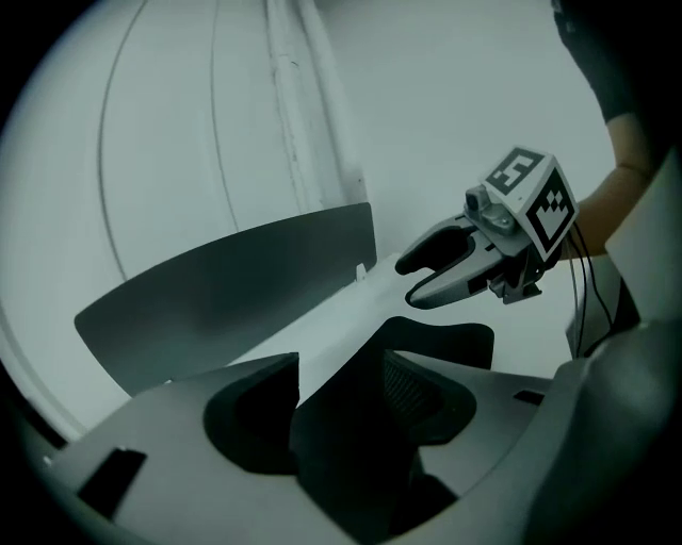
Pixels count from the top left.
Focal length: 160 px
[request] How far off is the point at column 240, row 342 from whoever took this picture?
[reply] around 30.0cm
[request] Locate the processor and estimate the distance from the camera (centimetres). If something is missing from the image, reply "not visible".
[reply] not visible
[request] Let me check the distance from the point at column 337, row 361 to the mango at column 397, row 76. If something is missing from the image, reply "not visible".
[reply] not visible
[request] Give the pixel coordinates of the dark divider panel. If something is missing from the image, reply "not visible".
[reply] column 236, row 287
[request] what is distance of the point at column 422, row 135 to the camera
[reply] around 48.4cm
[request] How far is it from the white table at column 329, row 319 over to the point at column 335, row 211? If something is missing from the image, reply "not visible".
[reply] around 29.4cm
